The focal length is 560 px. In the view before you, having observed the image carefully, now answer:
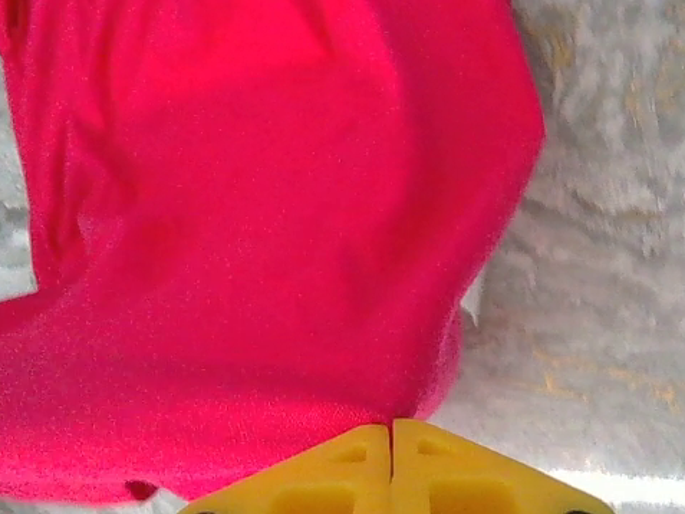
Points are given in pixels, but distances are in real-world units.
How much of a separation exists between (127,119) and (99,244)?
85mm

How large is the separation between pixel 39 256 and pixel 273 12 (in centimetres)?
25.4

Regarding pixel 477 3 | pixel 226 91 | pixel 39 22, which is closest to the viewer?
pixel 477 3

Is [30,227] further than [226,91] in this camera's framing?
Yes

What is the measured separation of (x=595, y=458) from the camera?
0.253 meters

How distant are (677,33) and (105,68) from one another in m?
0.340

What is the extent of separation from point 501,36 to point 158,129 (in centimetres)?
21.8

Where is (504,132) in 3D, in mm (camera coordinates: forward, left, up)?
(243, -72, 55)

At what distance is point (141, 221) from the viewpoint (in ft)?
1.132

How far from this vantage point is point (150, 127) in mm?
361

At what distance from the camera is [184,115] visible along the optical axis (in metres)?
0.347

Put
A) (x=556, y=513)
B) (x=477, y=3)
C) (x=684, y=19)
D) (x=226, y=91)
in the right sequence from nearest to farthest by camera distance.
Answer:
(x=556, y=513), (x=684, y=19), (x=477, y=3), (x=226, y=91)

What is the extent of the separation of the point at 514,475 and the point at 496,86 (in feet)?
0.689

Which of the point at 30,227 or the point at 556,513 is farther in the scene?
the point at 30,227

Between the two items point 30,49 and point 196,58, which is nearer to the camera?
point 196,58

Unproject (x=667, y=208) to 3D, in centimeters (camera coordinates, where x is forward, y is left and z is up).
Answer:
(22.8, -13.8, 2.0)

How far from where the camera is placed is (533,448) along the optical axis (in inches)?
10.53

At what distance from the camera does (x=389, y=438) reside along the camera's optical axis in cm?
8.5

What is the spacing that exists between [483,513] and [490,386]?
0.212 metres

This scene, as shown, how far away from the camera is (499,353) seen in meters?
0.272

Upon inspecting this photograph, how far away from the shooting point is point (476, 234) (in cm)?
22.3

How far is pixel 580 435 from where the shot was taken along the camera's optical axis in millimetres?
255

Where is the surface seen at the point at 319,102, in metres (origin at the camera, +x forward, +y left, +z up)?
(0.299, 0.012, 0.082)
